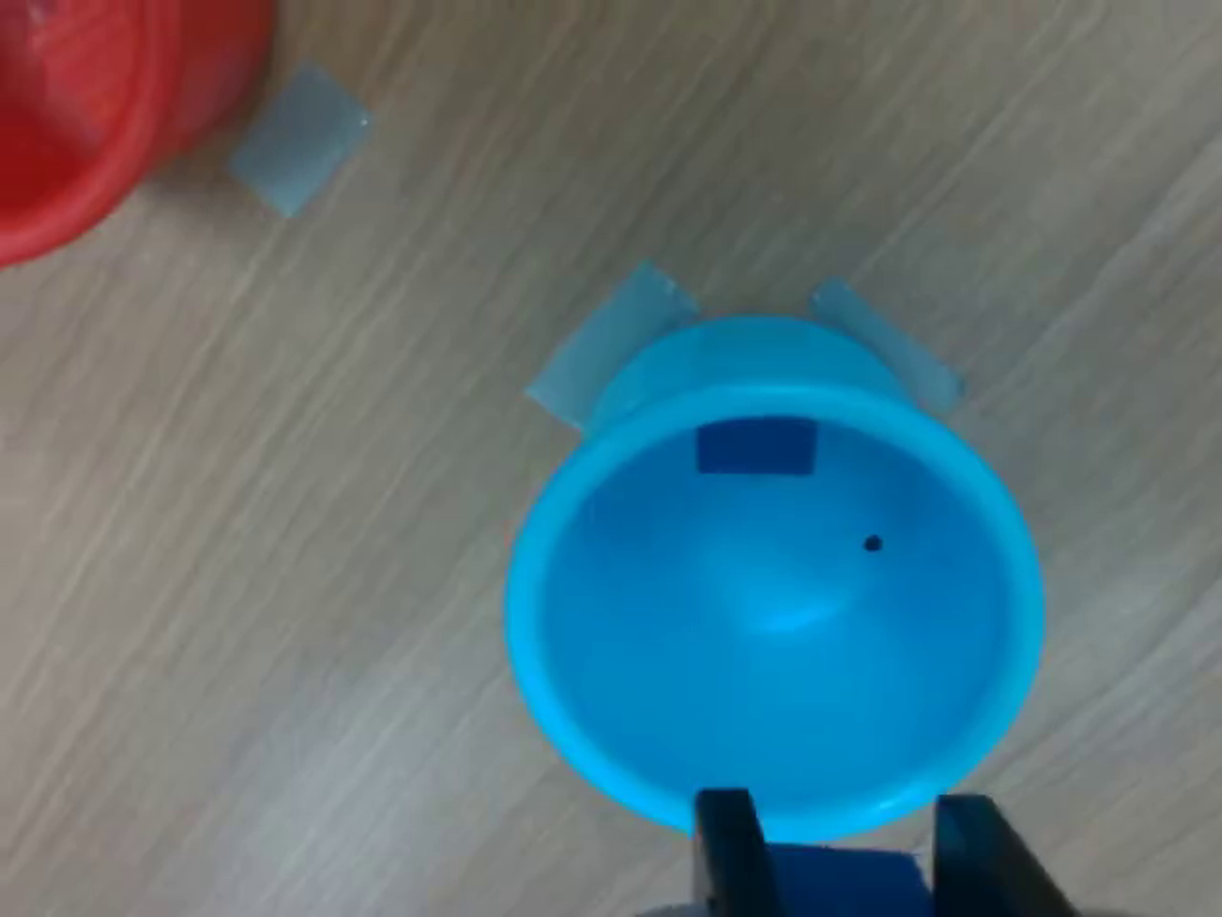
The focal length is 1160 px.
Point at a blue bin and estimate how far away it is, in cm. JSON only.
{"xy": [774, 593], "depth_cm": 29.3}
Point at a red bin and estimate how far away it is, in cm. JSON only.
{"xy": [90, 100], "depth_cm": 22.8}
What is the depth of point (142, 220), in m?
0.27
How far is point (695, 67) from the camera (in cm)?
25.0
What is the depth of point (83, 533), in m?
0.30
